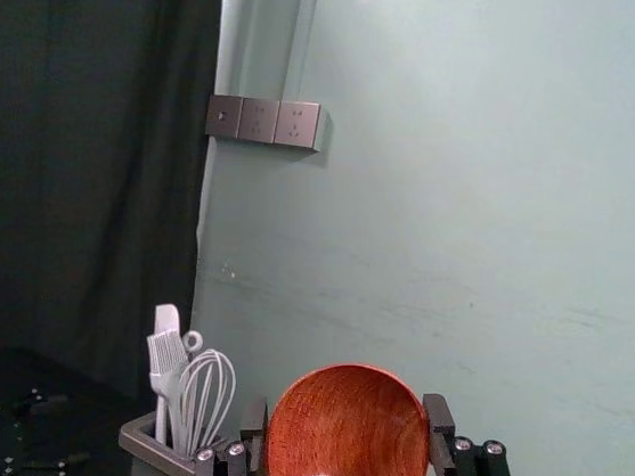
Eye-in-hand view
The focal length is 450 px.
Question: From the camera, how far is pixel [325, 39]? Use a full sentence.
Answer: Pixel [325, 39] lies at roughly 88.8 centimeters from the camera.

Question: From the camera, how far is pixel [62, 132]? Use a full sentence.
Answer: Pixel [62, 132] lies at roughly 78.4 centimeters from the camera.

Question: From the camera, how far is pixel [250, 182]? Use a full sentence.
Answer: Pixel [250, 182] lies at roughly 95.6 centimeters from the camera.

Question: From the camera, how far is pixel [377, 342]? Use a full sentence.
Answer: Pixel [377, 342] lies at roughly 85.0 centimeters from the camera.

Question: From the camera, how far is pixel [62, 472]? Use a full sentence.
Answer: Pixel [62, 472] lies at roughly 39.8 centimeters from the camera.

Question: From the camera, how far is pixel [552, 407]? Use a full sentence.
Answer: Pixel [552, 407] lies at roughly 73.6 centimeters from the camera.

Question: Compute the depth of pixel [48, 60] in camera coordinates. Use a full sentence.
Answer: The distance between the camera and pixel [48, 60] comes out to 74.8 centimeters.

